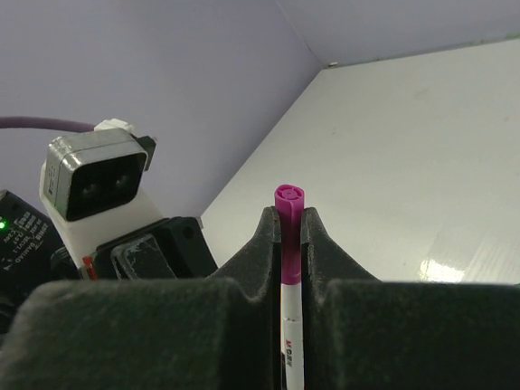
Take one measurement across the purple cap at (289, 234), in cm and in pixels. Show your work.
Physical size: about 3.8 cm
Edges: (289, 185), (289, 284)
Size in pixels = 284 - 185 = 99 px
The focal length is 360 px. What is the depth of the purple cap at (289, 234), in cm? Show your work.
Depth = focal length * physical size / size in pixels = 360 * 3.8 / 99 = 13.8 cm
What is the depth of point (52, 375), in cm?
3.0
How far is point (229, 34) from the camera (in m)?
0.821
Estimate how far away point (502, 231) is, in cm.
36.3
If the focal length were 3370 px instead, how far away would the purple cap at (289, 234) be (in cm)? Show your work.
Depth = focal length * physical size / size in pixels = 3370 * 3.8 / 99 = 129.4 cm
